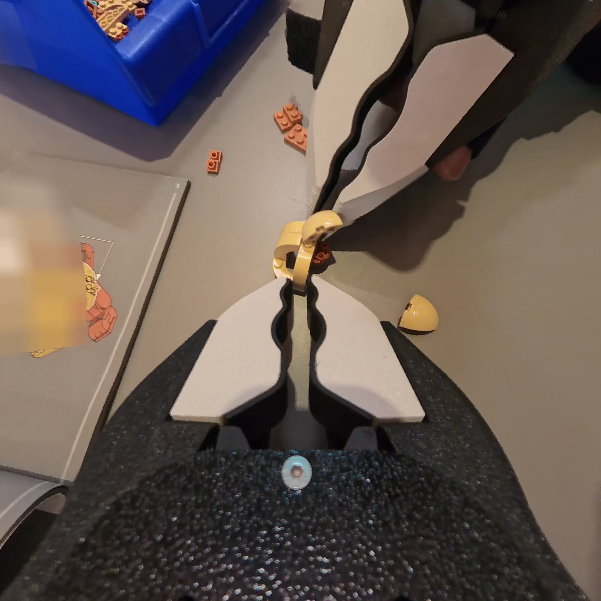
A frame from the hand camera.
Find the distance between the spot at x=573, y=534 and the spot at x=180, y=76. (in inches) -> 13
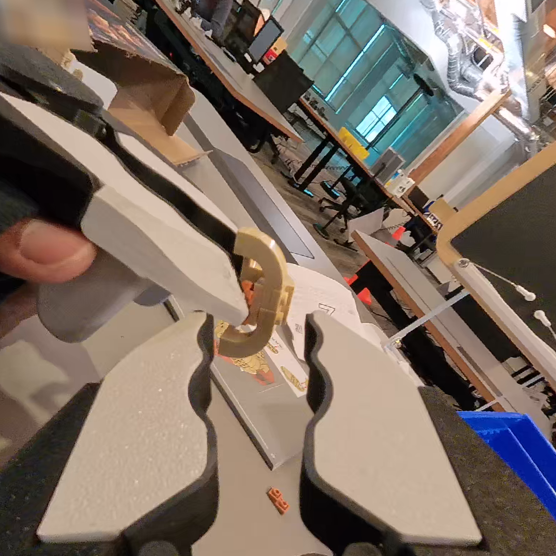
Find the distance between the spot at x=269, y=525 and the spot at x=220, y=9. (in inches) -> 160
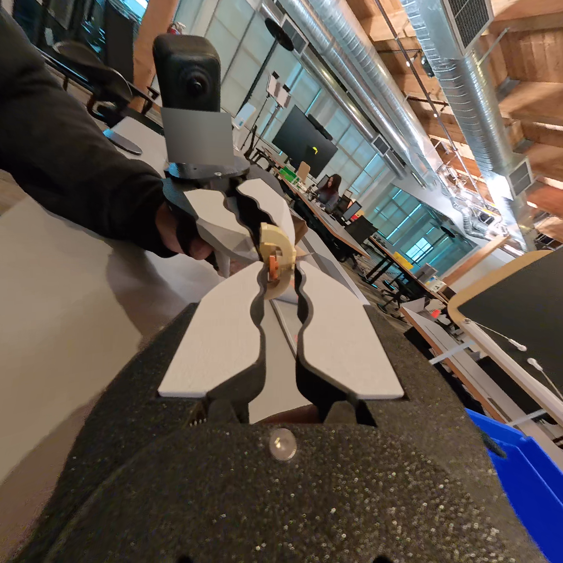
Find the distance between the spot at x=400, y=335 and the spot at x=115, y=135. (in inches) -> 25
